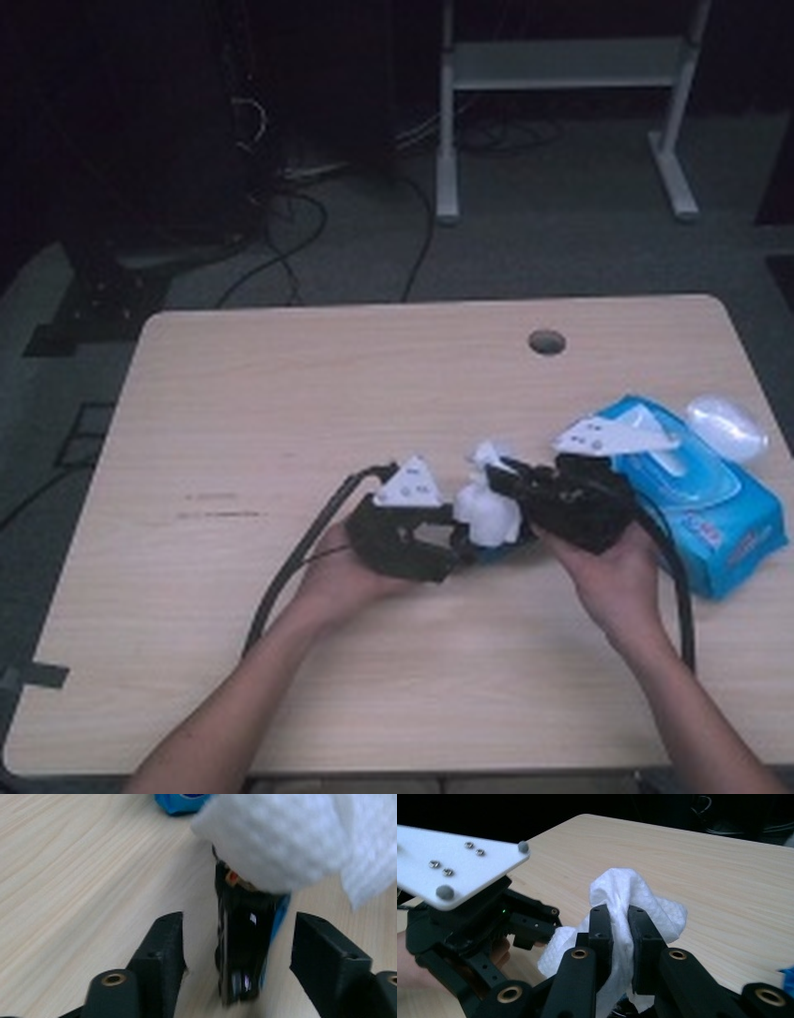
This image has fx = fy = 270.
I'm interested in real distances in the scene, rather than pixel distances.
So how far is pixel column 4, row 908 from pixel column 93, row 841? About 74 mm
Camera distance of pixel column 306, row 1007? About 125 mm
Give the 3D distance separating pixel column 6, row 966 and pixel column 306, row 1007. About 153 mm
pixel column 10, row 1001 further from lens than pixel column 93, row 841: No
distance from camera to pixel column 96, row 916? About 161 mm
